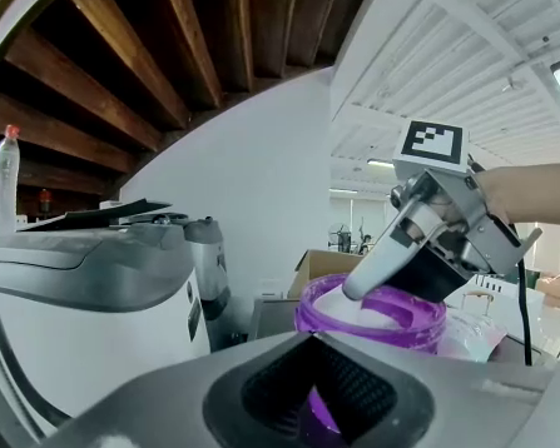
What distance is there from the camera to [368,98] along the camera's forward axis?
1.817m

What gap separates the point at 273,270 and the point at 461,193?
1.438m

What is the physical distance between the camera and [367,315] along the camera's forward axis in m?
0.240

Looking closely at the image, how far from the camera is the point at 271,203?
4.692ft

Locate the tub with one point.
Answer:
(372,318)

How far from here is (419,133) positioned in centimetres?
13.8

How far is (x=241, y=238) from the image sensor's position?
1423 mm

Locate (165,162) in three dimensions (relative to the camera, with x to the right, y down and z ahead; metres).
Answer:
(-0.858, -0.467, 1.320)

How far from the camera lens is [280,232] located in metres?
1.455

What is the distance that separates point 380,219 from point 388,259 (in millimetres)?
5545

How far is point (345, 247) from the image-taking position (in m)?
4.984

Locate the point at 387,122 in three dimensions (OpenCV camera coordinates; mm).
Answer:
(1340, -1352, 2047)

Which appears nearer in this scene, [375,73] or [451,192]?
[451,192]

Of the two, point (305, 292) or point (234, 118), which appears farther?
point (234, 118)

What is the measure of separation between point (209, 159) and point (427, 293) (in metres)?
1.484

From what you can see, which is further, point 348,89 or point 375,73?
point 348,89

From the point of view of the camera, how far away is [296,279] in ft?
3.402

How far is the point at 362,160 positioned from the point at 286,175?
286.8cm
